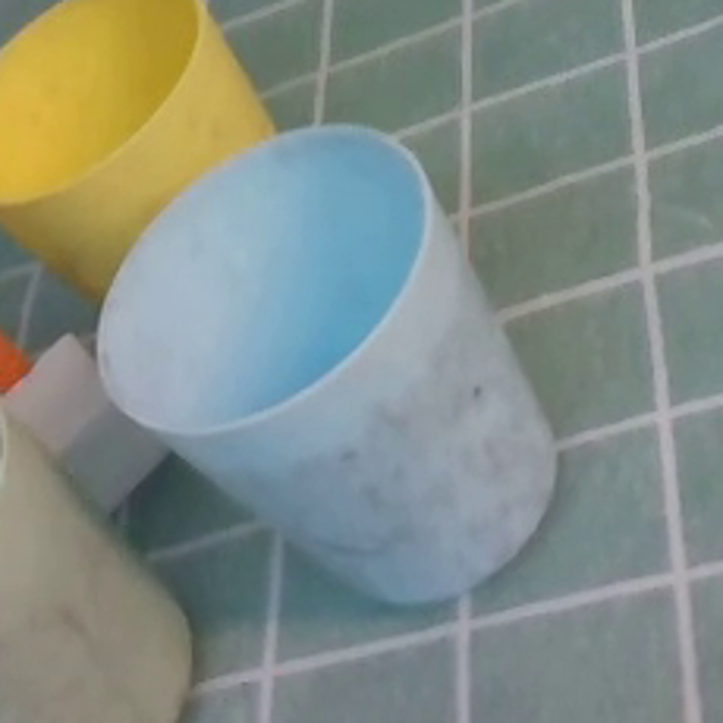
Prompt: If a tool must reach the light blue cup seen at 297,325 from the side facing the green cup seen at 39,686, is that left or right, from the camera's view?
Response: left

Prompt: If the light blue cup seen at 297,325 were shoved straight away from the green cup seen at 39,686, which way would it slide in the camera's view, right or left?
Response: right

